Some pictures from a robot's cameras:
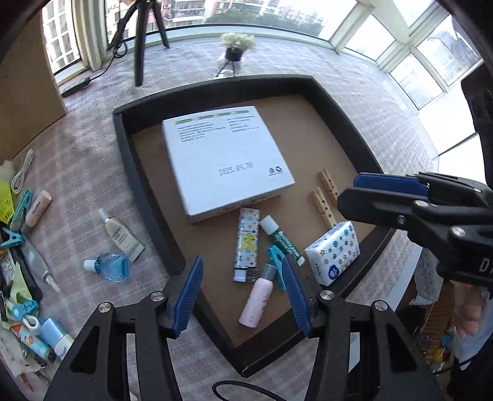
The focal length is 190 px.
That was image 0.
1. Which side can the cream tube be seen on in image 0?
Left.
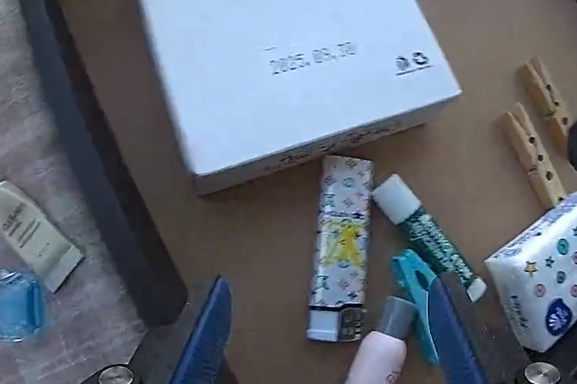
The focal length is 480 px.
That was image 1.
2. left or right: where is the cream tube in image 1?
Left.
